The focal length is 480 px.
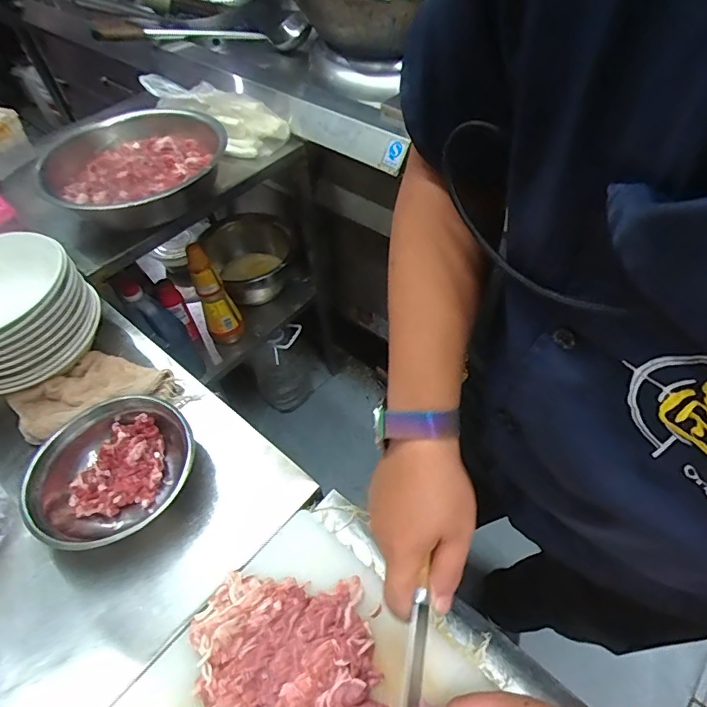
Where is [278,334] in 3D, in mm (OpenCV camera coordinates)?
(-196, -51, 1256)

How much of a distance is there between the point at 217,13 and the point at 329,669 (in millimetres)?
1324

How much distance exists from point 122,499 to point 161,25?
3.557ft

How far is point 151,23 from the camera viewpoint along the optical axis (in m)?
1.065

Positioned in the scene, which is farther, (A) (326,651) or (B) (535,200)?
(A) (326,651)

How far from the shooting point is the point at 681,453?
0.820 feet

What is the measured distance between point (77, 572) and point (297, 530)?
0.740 ft

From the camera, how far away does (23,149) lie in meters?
0.876

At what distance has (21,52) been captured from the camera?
1.564 metres

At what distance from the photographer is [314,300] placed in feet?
4.127

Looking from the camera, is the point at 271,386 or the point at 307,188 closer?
the point at 307,188

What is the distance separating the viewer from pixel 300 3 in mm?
976

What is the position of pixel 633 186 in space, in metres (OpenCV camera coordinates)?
(0.118, -0.070, 0.203)

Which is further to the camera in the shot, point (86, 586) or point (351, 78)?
point (351, 78)

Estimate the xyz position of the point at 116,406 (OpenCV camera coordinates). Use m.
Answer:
(-0.282, 0.064, 0.573)

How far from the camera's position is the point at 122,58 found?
110.6 centimetres

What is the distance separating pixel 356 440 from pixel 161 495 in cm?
94.7

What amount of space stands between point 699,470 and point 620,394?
0.051 m

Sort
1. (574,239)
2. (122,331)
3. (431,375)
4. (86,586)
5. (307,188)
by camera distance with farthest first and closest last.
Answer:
(307,188)
(122,331)
(86,586)
(431,375)
(574,239)

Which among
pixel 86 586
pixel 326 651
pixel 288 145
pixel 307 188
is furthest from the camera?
pixel 307 188

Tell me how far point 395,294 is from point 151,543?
0.372m

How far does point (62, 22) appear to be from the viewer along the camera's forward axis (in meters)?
1.147

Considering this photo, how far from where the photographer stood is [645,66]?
18.5 cm
